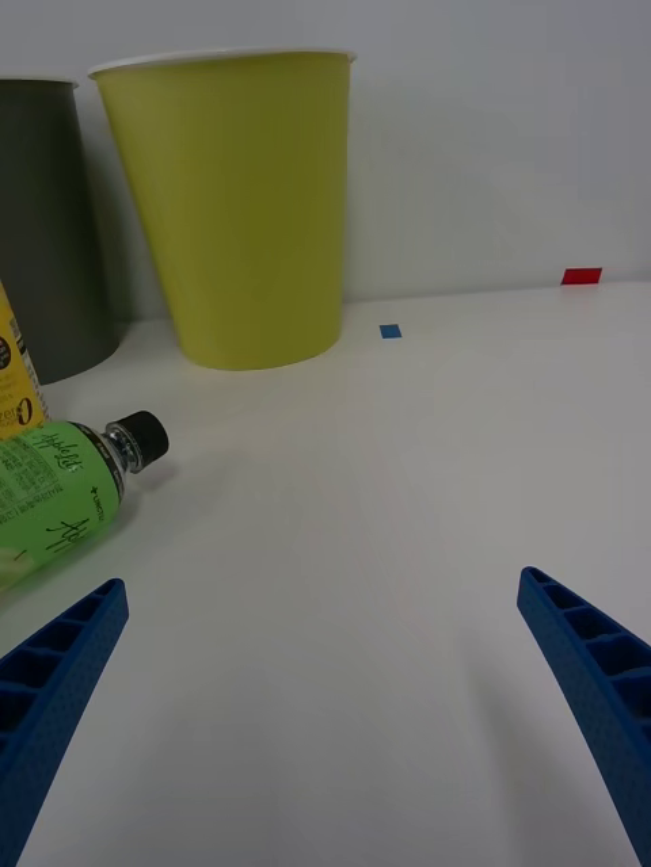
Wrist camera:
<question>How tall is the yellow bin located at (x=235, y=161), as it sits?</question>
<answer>22.3 centimeters</answer>
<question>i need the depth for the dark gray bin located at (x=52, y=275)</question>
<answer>44.1 centimeters</answer>
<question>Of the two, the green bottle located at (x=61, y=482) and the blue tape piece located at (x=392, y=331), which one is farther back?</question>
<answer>the blue tape piece</answer>
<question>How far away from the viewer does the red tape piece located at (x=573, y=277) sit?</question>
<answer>61.6 centimeters</answer>
